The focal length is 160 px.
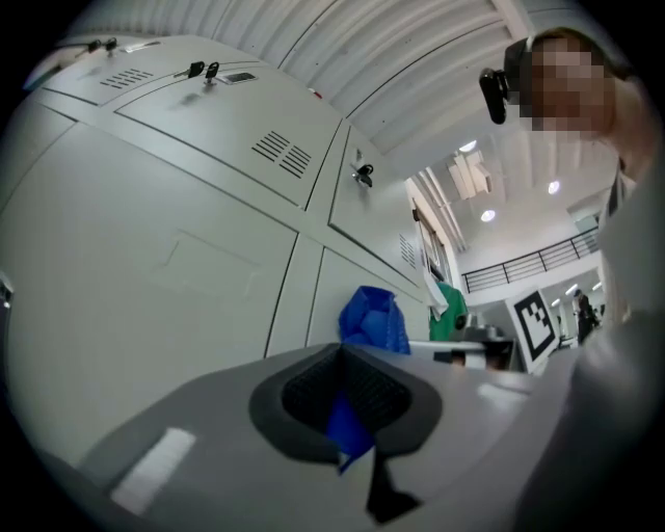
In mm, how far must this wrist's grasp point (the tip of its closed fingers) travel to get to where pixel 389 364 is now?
44

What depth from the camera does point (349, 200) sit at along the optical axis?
22.3 cm

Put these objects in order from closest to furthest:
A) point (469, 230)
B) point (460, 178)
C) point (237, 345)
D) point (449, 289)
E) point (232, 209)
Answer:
point (237, 345) < point (232, 209) < point (449, 289) < point (460, 178) < point (469, 230)

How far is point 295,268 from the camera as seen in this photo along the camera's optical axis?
0.441ft

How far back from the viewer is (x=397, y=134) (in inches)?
43.39

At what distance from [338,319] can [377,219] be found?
192 millimetres

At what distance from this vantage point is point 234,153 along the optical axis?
0.120 meters

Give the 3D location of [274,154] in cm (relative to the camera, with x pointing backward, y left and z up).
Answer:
(-15.4, 7.0, 13.1)

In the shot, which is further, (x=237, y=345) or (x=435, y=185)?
(x=435, y=185)

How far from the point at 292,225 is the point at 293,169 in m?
0.080

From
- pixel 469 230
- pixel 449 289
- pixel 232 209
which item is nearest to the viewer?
pixel 232 209

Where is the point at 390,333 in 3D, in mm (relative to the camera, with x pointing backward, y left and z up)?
(-103, -40, -48)

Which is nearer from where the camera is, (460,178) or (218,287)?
(218,287)

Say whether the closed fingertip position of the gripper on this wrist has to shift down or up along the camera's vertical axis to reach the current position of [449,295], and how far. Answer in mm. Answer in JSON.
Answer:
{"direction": "down", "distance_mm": 142}

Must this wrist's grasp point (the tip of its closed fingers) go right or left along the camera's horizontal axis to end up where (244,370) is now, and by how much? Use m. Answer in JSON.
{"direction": "left", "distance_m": 0.052}

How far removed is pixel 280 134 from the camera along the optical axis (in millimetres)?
169

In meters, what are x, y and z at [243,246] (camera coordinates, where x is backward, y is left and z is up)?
(-0.109, 0.069, 0.015)

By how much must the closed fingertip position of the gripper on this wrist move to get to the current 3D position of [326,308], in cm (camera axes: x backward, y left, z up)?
(-3.5, 1.5, 1.4)

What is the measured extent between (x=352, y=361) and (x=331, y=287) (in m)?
0.077

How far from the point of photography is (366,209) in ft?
0.816

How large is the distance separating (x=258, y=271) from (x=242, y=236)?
31mm

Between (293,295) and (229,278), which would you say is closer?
(229,278)

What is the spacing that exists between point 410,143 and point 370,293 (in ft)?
5.084

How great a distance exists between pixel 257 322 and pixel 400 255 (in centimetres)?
26.9

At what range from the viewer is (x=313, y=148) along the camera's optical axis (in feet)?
0.676

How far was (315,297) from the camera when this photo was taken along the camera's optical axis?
139 mm

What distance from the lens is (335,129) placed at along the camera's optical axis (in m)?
0.285
